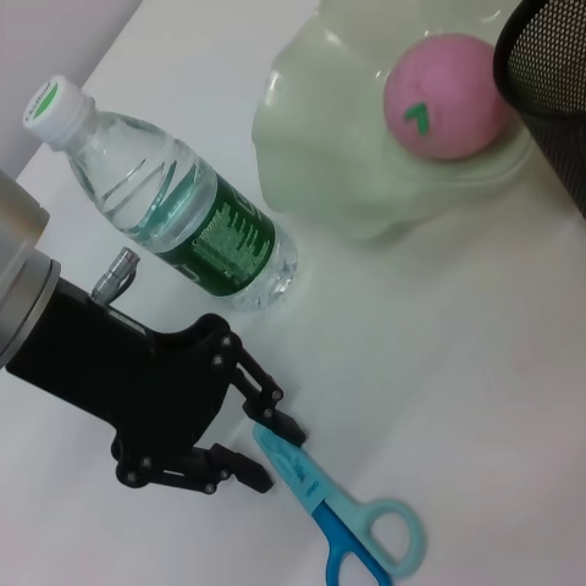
The bottle, length end to end? Use inches. Roughly is fine. 7 inches
Before the grasp: does the bottle fit within a 4.3 inches grip aperture? yes
